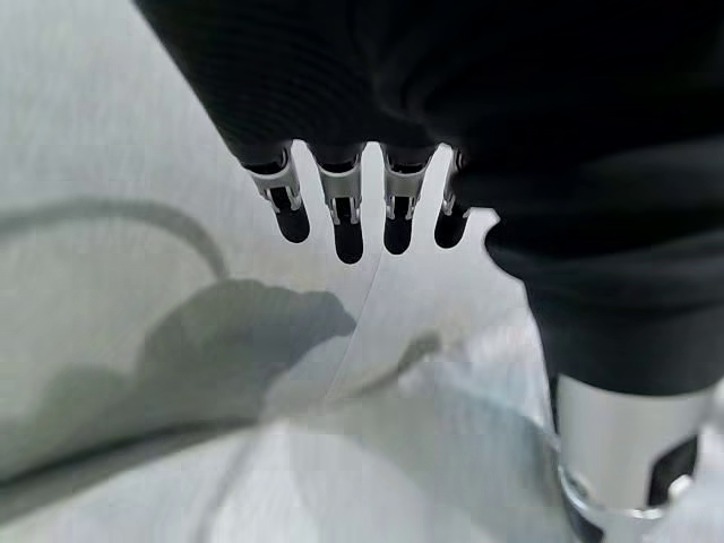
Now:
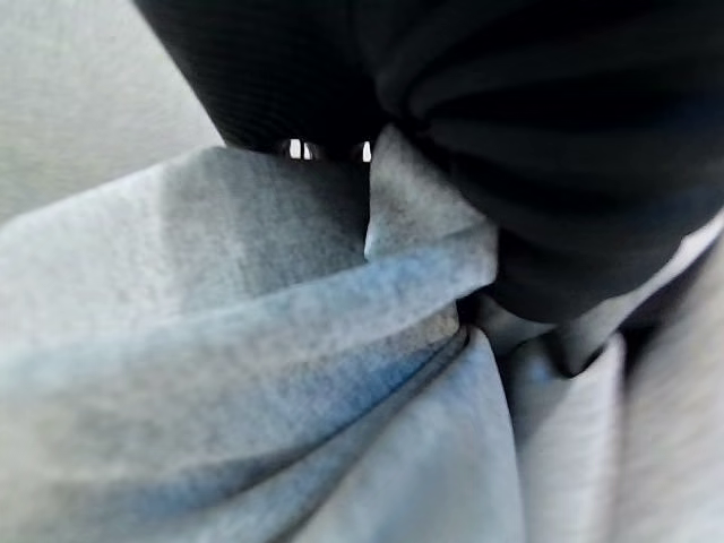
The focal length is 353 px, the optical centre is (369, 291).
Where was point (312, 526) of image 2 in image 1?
out of view
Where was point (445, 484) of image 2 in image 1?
out of view
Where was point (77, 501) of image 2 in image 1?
out of view
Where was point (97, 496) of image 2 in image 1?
out of view
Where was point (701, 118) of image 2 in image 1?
on the gripper
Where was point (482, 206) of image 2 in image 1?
moved
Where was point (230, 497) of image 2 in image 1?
out of view
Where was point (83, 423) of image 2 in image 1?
out of view
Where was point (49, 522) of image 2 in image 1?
out of view
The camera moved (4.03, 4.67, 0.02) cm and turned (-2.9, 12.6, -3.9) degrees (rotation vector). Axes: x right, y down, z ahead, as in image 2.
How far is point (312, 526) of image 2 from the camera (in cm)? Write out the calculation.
Match in image 1: out of view, so can't triangulate
Depth by eye ≈ 6.8 cm
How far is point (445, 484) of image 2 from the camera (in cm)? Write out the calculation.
Match in image 1: out of view, so can't triangulate
Depth by eye ≈ 7.8 cm
